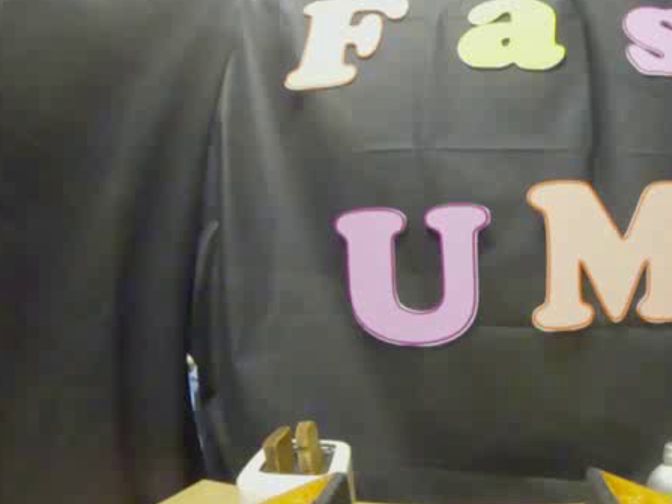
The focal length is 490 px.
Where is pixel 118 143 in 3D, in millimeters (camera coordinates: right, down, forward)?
(-388, -211, 776)

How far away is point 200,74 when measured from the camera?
0.98 m

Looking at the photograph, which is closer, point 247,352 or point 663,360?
point 663,360

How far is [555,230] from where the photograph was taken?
82.1 centimetres

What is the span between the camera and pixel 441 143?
0.92m

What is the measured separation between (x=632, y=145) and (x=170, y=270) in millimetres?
922

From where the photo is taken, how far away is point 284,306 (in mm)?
934

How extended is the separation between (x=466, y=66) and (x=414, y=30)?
0.18 m

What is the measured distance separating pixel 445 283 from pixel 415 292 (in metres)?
0.06

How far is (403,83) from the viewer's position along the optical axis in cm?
97.2

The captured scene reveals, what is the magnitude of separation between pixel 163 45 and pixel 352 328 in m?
0.74

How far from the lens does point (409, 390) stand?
84.4cm

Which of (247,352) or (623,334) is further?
(247,352)

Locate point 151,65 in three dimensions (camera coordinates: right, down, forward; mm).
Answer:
(-380, -400, 840)

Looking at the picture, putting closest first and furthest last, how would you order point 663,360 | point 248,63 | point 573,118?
1. point 663,360
2. point 573,118
3. point 248,63

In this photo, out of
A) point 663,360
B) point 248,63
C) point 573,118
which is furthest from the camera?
point 248,63

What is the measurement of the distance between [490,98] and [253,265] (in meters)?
0.60

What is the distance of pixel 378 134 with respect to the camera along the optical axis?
0.96 meters

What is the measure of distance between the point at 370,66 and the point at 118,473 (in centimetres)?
100.0

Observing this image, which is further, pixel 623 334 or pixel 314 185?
pixel 314 185

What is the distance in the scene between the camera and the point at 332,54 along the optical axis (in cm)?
103.7

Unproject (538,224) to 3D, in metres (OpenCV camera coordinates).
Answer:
(0.362, -0.060, 0.834)

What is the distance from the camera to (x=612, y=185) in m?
0.81
